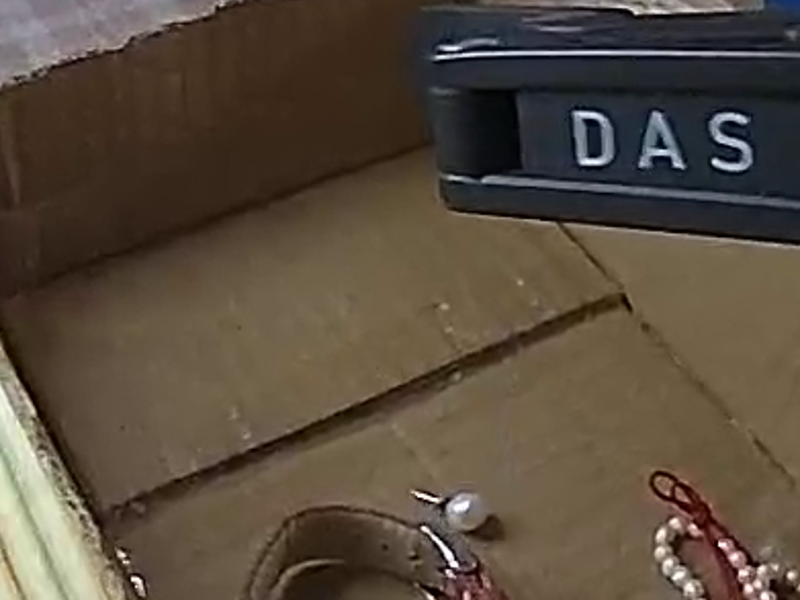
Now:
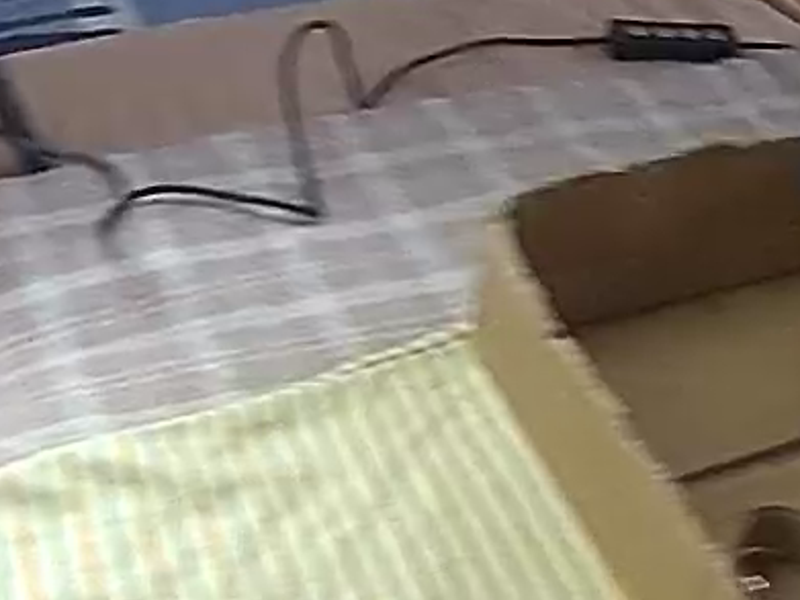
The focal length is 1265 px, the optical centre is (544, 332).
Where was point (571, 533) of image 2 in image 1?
[68, 558]
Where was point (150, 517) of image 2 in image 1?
out of view
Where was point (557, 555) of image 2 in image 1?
[46, 593]
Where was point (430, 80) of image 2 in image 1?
out of view
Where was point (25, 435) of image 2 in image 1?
out of view
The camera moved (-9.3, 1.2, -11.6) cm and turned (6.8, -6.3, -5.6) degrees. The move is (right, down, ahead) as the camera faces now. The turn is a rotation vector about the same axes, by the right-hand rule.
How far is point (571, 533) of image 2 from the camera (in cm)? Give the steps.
In image 1: (68, 558)
Lens distortion: too large to triangulate
Depth ≈ 39.0 cm
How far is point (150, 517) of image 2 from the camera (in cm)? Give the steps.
In image 1: out of view, so can't triangulate
Depth ≈ 36.7 cm
